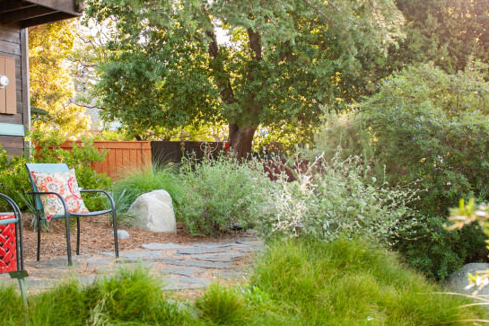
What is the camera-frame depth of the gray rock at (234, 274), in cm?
459.4
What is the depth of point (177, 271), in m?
4.771
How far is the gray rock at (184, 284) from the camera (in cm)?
418.4
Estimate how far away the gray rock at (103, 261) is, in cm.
513.7
